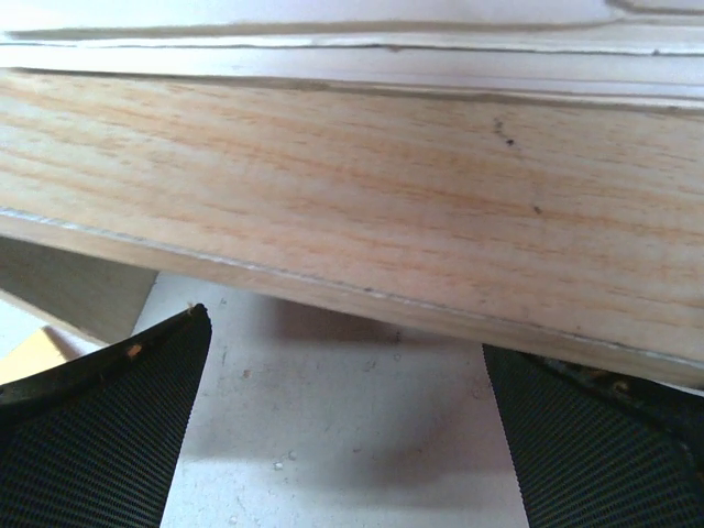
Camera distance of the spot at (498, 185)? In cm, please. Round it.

7

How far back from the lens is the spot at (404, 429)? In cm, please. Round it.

17

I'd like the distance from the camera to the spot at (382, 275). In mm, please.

62

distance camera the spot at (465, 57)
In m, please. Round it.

0.07

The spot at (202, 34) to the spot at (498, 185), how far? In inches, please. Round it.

2

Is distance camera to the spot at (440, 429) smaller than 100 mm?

no

